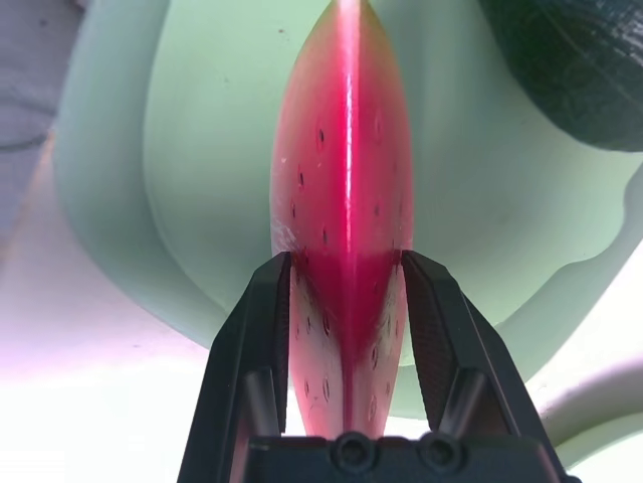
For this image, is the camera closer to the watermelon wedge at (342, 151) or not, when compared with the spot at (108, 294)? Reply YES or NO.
YES

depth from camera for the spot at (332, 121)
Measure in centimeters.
9.5cm

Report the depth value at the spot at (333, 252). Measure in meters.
0.099m

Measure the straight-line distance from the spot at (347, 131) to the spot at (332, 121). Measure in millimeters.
5mm

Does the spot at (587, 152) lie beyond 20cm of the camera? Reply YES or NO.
NO

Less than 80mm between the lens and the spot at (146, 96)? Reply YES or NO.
NO

